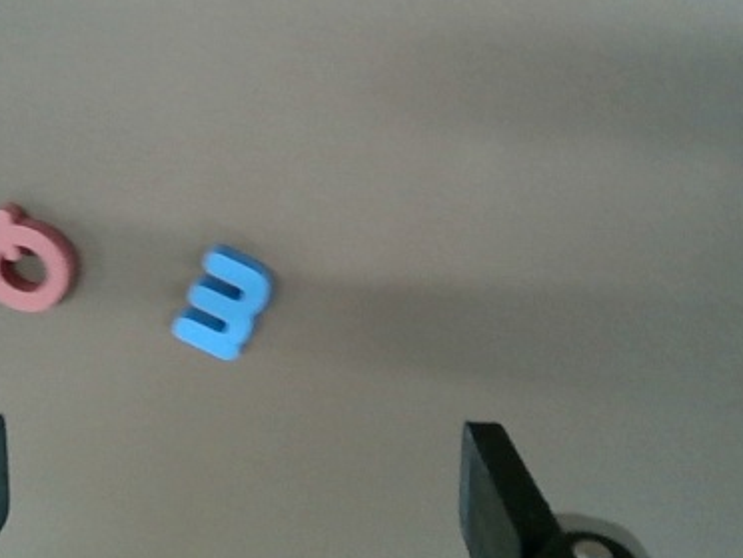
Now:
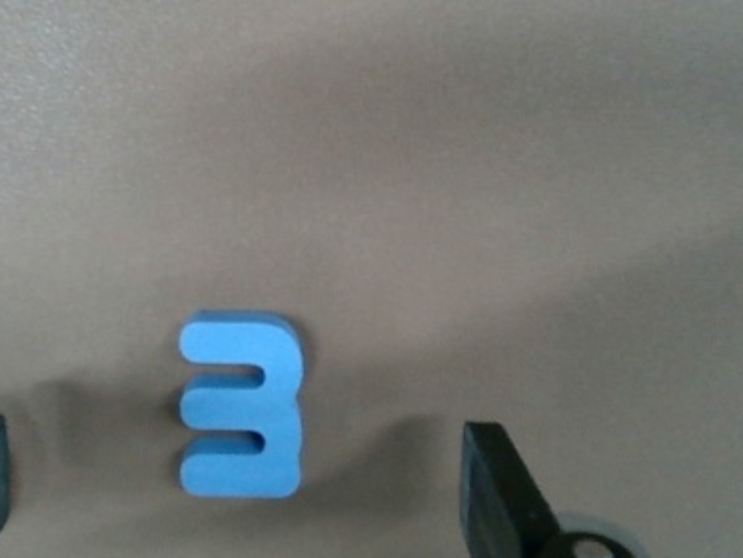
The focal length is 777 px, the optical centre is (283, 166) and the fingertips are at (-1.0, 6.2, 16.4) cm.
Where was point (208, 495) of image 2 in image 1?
[185, 341]
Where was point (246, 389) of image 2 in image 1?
[228, 298]
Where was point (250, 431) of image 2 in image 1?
[221, 320]
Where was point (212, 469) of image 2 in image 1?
[193, 329]
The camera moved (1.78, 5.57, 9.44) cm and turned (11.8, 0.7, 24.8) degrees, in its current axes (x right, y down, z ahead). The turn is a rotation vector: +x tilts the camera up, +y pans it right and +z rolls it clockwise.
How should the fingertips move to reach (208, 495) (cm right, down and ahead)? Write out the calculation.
Same point in image 1: (185, 341)
Lens distortion: small
Corrected for the turn = (185, 341) rotated by (-11.8, -0.7, -24.8) degrees = (293, 545)
Disparity in x = 293 - 208 = 85 px
Pixels from centre = 293 - 283 = 10 px
Depth = (focal length * move right - pixels from centre * move ahead) / disparity = (777 * 1.78 - 10 * 9.44) / 85 = (1383.06 - 94.4) / 85 = 1288.66 / 85 = 15.2 cm
Right of the camera = (x - centre x) * depth / focal length = (208 - 283) * 15.2 / 777 = -1.5 cm
Down from the camera = (y - centre y) * depth / focal length = (495 - 166) * 15.2 / 777 = 6.4 cm
Offset = (right, down, depth) - fingertips = (-1.5, 6.4, 15.2) - (-1.0, 6.2, 16.4) = (-0.5, 0.2, -1.2) cm
Between the fingers? yes
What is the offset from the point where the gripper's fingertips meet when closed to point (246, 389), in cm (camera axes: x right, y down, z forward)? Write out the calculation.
Same point in image 1: (228, 298)
Lens distortion: small
Corrected for the turn = (228, 298) rotated by (-11.8, -0.7, -24.8) degrees = (315, 480)
Disparity in y = 480 - 389 = 91 px
Pixels from centre = 480 - 166 = 314 px
Depth = (focal length * move down - pixels from centre * move ahead) / disparity = (777 * 5.57 - 314 * 9.44) / 91 = (4327.89 - 2964.16) / 91 = 1363.73 / 91 = 15.0 cm
Right of the camera = (x - centre x) * depth / focal length = (246 - 283) * 15.0 / 777 = -0.7 cm
Down from the camera = (y - centre y) * depth / focal length = (389 - 166) * 15.0 / 777 = 4.3 cm
Offset = (right, down, depth) - fingertips = (-0.7, 4.3, 15.0) - (-1.0, 6.2, 16.4) = (0.3, -1.9, -1.4) cm
Between the fingers? no
